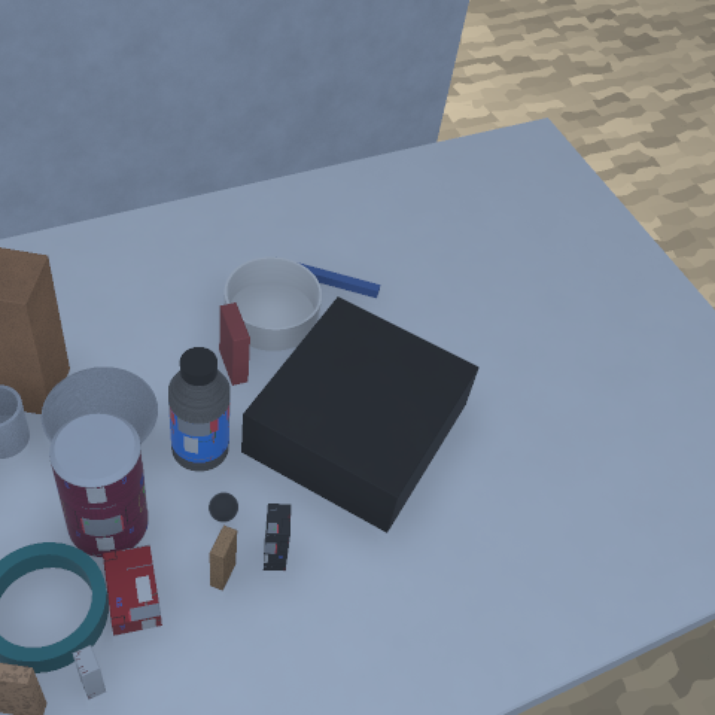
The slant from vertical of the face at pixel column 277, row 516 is 90 degrees.
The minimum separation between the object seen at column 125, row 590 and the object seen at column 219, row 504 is 2.3 in.
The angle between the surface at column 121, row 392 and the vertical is 37 degrees.
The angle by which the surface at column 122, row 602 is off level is 0 degrees.
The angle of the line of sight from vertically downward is 39 degrees.
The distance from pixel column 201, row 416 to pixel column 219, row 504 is 3.1 in.
